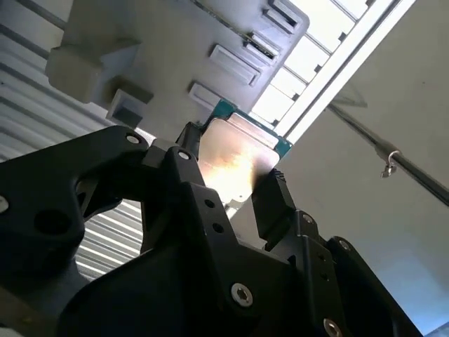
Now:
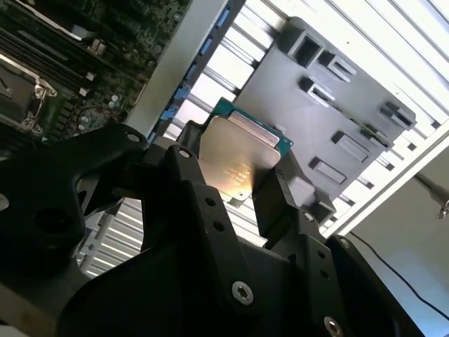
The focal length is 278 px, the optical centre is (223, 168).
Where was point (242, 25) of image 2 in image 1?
out of view
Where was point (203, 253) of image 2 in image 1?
on the gripper
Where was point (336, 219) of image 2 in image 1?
hidden
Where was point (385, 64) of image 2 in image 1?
out of view
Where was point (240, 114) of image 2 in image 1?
moved
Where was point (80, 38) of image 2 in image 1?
out of view
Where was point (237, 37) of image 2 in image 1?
out of view
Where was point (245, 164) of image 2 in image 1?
moved
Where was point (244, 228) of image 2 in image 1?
hidden
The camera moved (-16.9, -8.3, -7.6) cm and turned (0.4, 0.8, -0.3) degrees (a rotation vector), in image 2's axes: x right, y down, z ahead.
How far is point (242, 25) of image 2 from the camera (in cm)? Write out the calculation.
Match in image 1: out of view, so can't triangulate
Estimated depth: about 31.7 cm
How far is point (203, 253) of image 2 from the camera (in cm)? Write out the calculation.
Match in image 1: it moves with the camera, so can't triangulate
Estimated depth: about 6.9 cm
